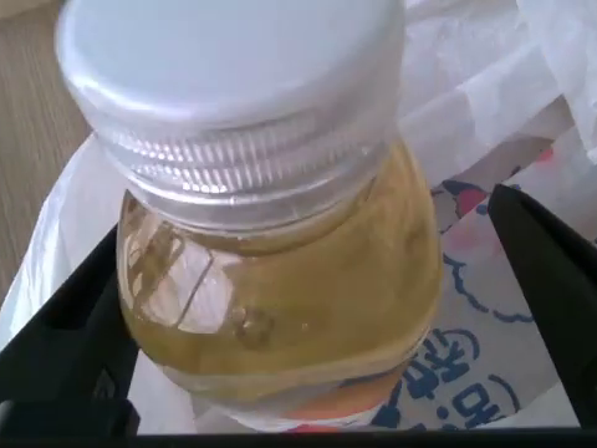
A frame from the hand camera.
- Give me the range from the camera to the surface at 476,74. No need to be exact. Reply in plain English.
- The camera is 22 centimeters from the surface at 476,74.
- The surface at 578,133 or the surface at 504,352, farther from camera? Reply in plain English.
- The surface at 578,133 sits farther back.
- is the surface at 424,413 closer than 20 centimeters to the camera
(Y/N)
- Y.
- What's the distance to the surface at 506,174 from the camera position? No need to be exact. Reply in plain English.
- 22 centimeters from the camera.
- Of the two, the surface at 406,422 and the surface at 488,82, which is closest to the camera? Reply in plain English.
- It looks like the surface at 406,422 is nearer.
